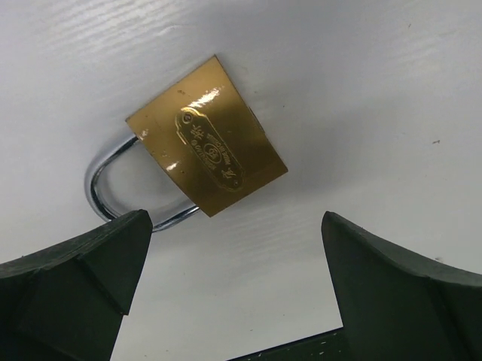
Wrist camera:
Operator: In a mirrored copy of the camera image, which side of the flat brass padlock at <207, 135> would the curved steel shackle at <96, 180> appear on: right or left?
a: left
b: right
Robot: b
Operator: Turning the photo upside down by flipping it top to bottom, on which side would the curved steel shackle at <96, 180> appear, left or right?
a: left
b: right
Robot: a
